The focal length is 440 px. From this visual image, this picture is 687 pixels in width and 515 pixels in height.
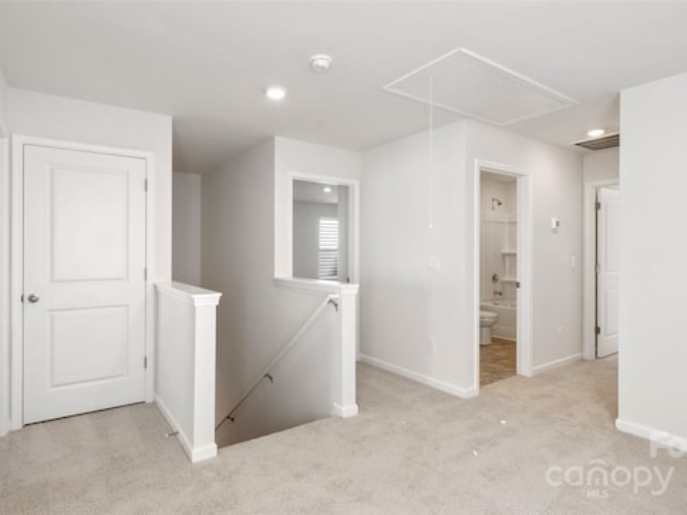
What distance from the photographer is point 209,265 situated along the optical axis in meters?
6.10

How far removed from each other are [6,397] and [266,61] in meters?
2.81

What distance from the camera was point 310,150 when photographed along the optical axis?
180 inches

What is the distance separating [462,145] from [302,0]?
214cm

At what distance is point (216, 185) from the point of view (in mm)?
5889

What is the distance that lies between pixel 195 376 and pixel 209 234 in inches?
151

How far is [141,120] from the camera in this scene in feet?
11.7

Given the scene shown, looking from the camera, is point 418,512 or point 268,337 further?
point 268,337

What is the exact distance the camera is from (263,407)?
446cm

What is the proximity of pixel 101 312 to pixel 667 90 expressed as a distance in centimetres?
427

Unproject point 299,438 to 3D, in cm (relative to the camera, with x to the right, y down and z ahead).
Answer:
(-29, 119, 285)

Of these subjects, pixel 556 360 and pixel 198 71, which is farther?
pixel 556 360

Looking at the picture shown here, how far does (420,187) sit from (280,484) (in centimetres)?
286

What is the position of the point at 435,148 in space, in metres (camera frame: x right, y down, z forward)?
(0.85, -1.00, 4.02)

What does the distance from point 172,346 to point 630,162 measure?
3.42m

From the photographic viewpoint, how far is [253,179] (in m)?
4.80

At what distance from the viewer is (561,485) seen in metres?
2.31

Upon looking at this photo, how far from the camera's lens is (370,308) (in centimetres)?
485

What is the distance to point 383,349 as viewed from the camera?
4662mm

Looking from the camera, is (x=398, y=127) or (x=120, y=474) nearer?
(x=120, y=474)

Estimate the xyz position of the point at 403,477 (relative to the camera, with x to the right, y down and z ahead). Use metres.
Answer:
(0.32, 1.20, 2.38)

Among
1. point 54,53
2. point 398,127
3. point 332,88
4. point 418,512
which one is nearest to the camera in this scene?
point 418,512

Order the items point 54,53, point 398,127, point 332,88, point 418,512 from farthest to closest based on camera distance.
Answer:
point 398,127, point 332,88, point 54,53, point 418,512
